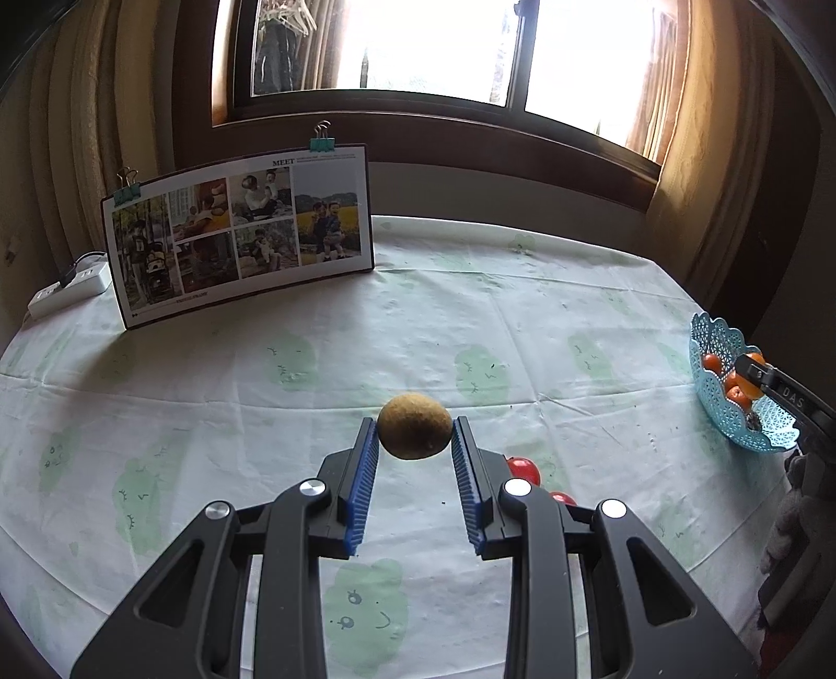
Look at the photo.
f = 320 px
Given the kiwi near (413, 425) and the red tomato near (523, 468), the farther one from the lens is the red tomato.
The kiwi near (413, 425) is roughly 2.8 centimetres across.
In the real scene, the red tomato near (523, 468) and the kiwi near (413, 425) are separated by 9.4 centimetres, point to point.
